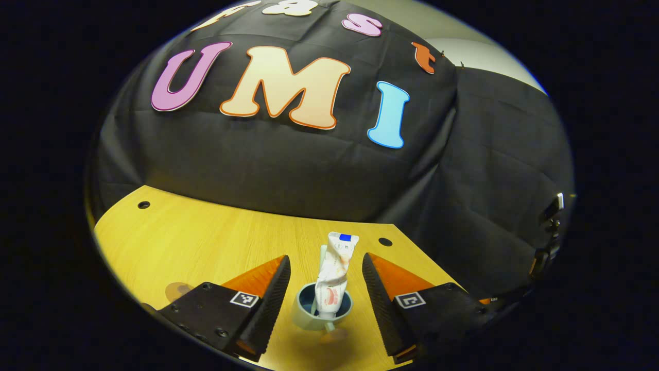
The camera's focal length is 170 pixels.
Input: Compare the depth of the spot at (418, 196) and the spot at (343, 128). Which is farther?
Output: spot at (418, 196)
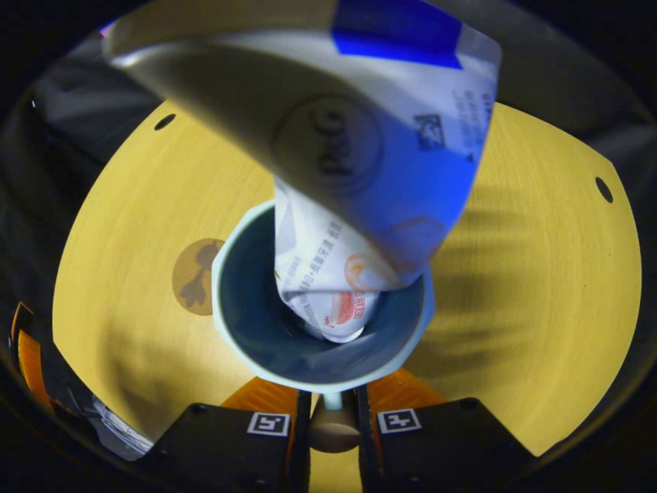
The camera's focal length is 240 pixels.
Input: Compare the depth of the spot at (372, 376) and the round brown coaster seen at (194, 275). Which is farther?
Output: round brown coaster seen at (194, 275)
